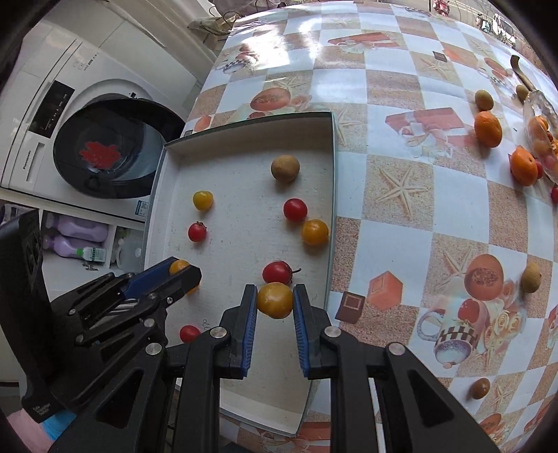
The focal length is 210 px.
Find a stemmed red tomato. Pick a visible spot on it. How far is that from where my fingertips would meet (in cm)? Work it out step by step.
Where the fingertips would meet: pixel (275, 297), depth ≈ 12.9 cm
Stemmed red tomato: pixel (276, 272), depth ≈ 16.8 cm
Ahead = object depth - fingertip depth = 16.8 - 12.9 = 3.9 cm
Right of the fingertips ≈ 0.1 cm
Down from the fingertips ≈ -0.9 cm
Distance = √(ahead² + right² + down²) = √(3.9² + 0.1² + (-0.9)²) = 4.0 cm
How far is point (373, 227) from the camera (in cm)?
16.5
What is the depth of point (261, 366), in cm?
18.0
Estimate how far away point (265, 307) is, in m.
0.11
